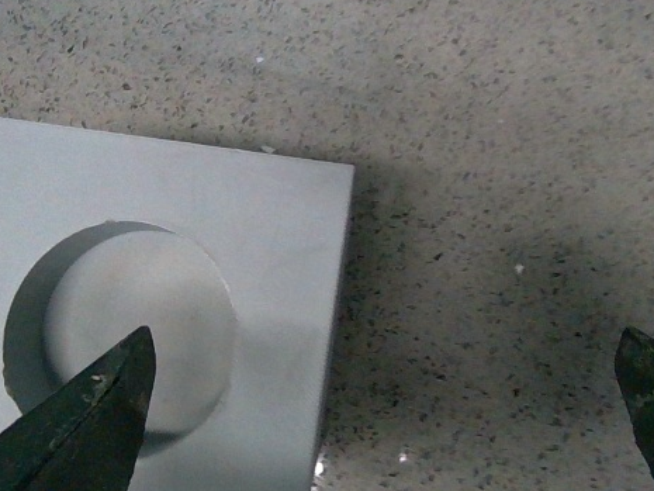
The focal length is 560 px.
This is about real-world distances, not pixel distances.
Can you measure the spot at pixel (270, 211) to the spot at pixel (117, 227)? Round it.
4 centimeters
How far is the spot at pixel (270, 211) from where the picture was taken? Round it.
12 centimeters
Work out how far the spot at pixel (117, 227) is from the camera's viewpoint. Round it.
13 centimeters
